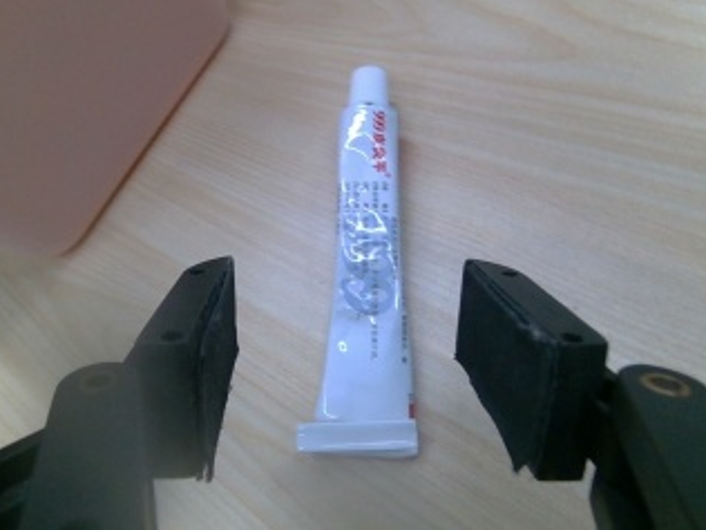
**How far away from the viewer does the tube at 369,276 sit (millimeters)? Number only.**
151

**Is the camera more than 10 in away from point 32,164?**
nope

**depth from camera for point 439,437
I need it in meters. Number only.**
0.143

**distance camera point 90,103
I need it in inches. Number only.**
6.8

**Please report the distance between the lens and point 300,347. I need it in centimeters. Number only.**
16.0

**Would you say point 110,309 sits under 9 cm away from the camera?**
nope

